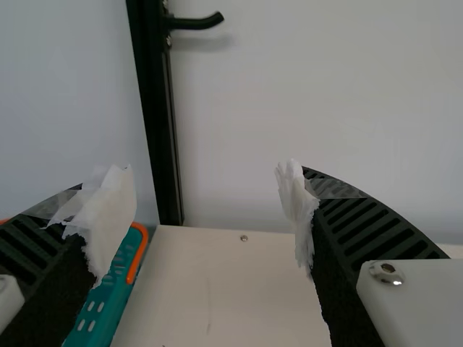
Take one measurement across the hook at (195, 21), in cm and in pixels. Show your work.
Actual size ≈ 8.1 cm
Edges: (164, 24), (224, 19)
Size in the image = √((224 - 164)² + (24 - 19)²) = 60 px
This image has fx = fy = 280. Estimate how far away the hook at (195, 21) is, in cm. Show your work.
Depth = focal length × actual size / size in the image = 280 × 8.1 / 60 = 37.8 cm
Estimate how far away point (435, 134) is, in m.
0.467
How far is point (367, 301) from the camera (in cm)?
6.4
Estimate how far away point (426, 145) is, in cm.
47.9
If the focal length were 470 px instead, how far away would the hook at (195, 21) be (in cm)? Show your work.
Depth = focal length × actual size / size in the image = 470 × 8.1 / 60 = 63.5 cm
